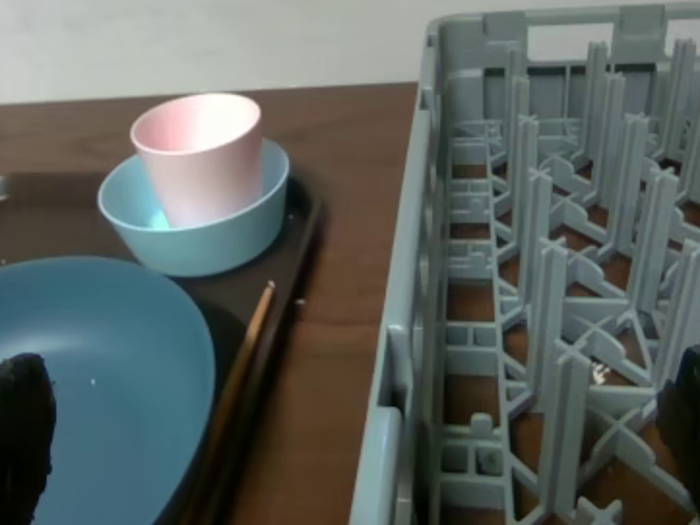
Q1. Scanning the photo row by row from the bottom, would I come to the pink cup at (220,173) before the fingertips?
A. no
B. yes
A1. A.

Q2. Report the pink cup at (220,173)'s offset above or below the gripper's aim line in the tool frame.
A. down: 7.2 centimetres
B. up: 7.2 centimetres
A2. A.

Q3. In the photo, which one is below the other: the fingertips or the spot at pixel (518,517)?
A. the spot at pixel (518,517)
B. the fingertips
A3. A.

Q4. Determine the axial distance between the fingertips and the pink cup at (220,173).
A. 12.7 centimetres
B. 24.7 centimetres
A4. B.

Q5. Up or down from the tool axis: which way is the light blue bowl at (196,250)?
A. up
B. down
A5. B.

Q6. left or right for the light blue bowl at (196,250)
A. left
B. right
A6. A.

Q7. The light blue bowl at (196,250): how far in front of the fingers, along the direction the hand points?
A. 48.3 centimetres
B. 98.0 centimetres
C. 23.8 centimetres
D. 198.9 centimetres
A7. C.

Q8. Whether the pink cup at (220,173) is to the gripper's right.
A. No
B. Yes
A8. A.

